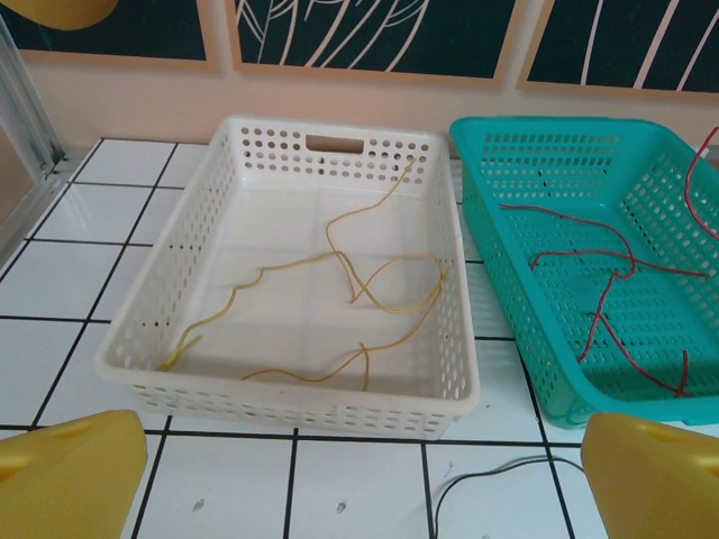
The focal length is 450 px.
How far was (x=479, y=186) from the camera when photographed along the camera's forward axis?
15.85 inches

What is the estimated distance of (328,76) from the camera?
0.542 metres

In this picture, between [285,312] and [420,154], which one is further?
[420,154]

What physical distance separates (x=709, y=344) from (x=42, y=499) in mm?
525

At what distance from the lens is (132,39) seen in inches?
19.98

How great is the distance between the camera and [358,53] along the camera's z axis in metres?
0.523

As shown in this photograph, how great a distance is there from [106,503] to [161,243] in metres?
0.308

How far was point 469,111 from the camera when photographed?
1.893 feet

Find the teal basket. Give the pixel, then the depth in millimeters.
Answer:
(563, 127), 499 millimeters

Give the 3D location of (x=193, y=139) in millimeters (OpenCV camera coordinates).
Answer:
(-222, -180, 601)

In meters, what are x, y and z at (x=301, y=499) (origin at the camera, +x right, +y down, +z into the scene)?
(-0.039, 0.161, 0.313)

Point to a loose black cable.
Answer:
[506,468]

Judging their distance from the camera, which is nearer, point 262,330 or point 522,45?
point 262,330

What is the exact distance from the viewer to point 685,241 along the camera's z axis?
0.461 metres

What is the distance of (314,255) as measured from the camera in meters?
0.472

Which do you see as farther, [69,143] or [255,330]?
[69,143]

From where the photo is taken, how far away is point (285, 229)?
1.629 feet

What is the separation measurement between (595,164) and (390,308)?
32.0 cm

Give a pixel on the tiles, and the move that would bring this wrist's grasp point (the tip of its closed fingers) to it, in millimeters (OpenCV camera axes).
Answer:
(212, 482), offset (-105, 117, 223)

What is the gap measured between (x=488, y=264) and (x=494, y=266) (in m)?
0.026
